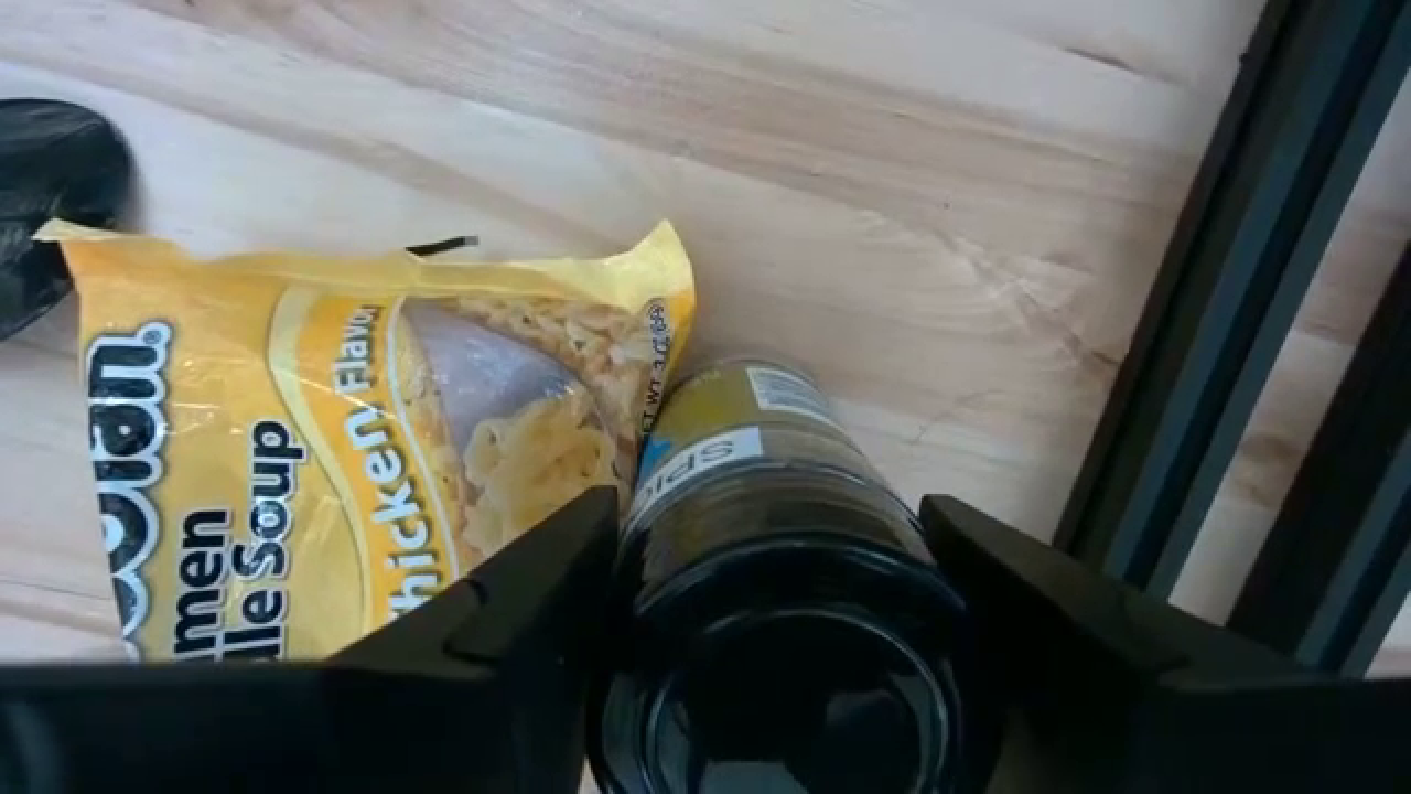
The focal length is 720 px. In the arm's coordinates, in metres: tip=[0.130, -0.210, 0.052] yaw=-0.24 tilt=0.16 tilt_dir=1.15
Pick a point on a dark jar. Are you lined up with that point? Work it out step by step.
Dark jar: at (772, 563)
Spot straight below the gripper: (775, 521)
Gap right in the picture ≈ -0.004 m
Gap up in the picture ≈ 0.009 m (measured parallel to the ground, though from here the point appears below the landing spot)
Picture right, in the arm's axes = (cos(yaw), sin(yaw)) = (cos(-0.24), sin(-0.24)) = (0.971, -0.238)
Picture up, in the arm's axes = (-sin(yaw), cos(yaw)) = (0.238, 0.971)
Move = gap right × picture right + gap up × picture up = -0.004 × (0.971, -0.238) + 0.009 × (0.238, 0.971) = (-0.002, 0.010) m
Goal = tip + move = (0.130, -0.210) + (-0.002, 0.010) = (0.128, -0.200) m
Distance to move = √((-0.002)² + 0.010²) = 0.010 m
Lined up (within 0.02 m)? 0.010 < 0.02, so yes
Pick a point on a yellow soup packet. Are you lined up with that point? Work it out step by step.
Yellow soup packet: at (331, 475)
Spot straight below the gripper: (775, 521)
Gap right in the picture ≈ -0.076 m
Gap up in the picture ≈ 0.001 m
Picture right, in the arm's axes = (cos(yaw), sin(yaw)) = (cos(-0.24), sin(-0.24)) = (0.971, -0.238)
Picture up, in the arm's axes = (-sin(yaw), cos(yaw)) = (0.238, 0.971)
Move = gap right × picture right + gap up × picture up = -0.076 × (0.971, -0.238) + 0.001 × (0.238, 0.971) = (-0.074, 0.019) m
Goal = tip + move = (0.130, -0.210) + (-0.074, 0.019) = (0.056, -0.191) m
Distance to move = √((-0.074)² + 0.019²) = 0.076 m
Lined up (within 0.02 m)? 0.076 ≥ 0.02, so no
